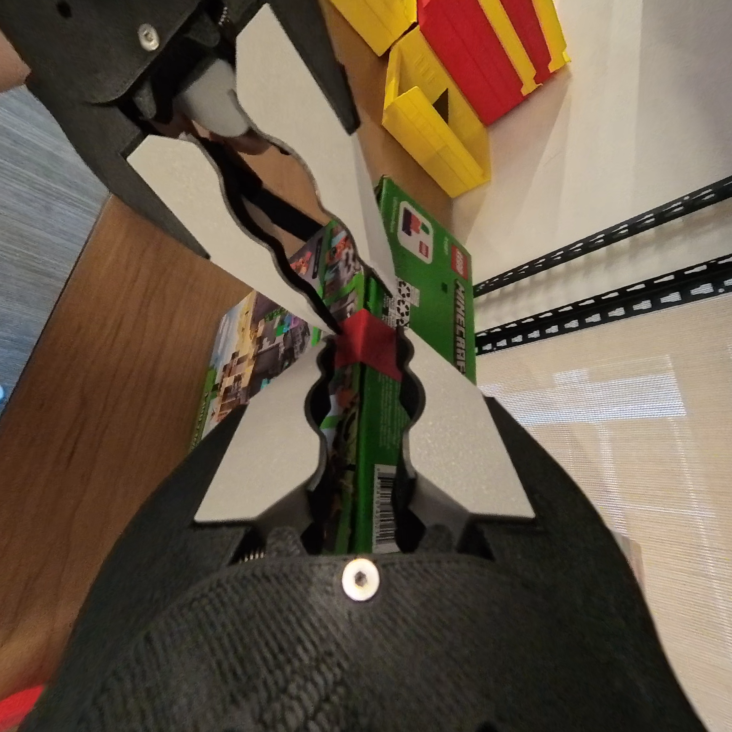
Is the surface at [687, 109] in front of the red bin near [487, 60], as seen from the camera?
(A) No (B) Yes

(B)

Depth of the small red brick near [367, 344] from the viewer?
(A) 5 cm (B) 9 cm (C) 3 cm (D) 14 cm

(D)

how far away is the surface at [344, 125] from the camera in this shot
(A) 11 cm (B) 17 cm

(A)

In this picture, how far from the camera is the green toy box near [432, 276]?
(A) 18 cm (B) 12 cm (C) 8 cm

(A)

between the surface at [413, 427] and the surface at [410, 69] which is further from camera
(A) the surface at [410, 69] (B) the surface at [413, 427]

(A)

